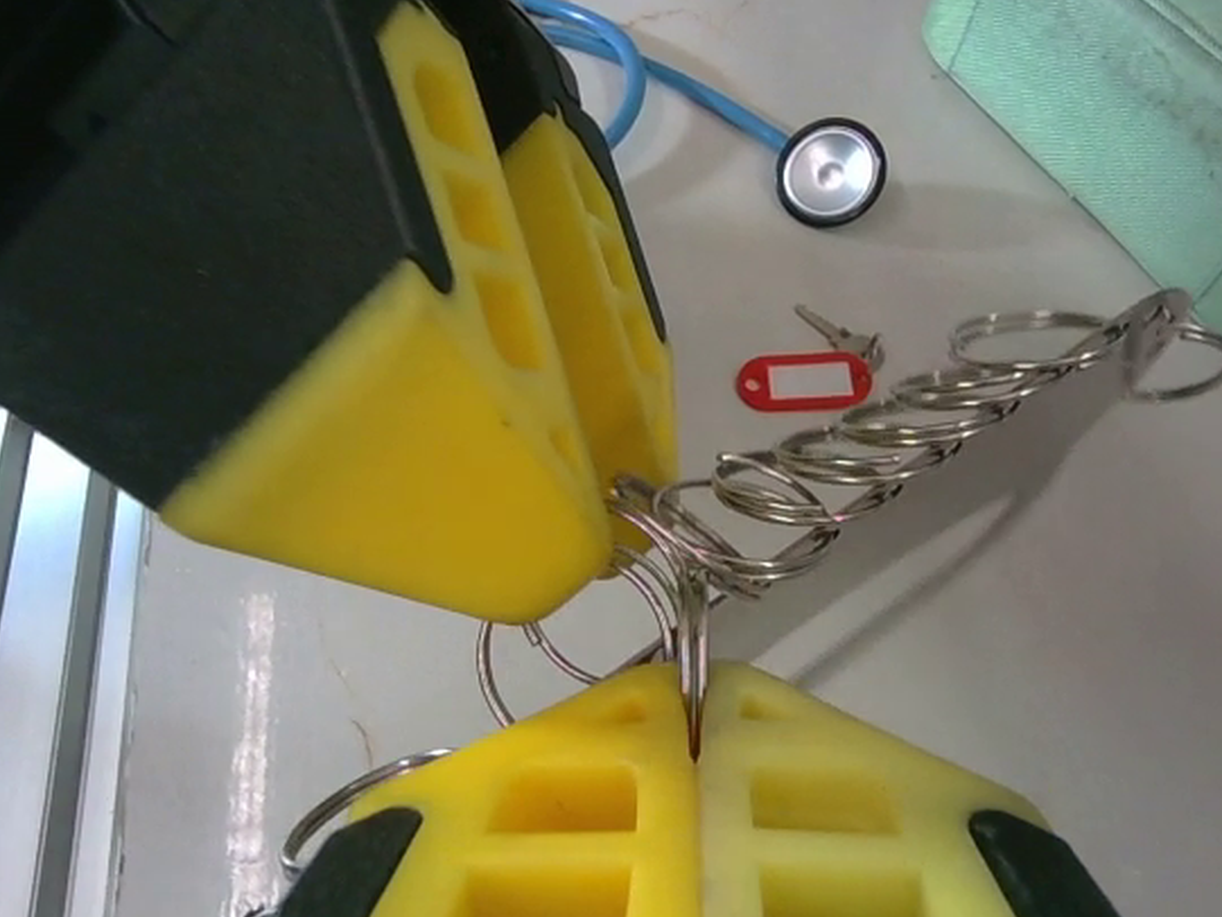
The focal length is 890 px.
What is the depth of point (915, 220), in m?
0.372
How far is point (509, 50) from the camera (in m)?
0.128
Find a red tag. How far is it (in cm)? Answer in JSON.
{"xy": [780, 382], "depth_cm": 32.2}
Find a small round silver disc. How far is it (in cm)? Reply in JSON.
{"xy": [830, 168], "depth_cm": 36.4}
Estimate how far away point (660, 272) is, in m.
0.351
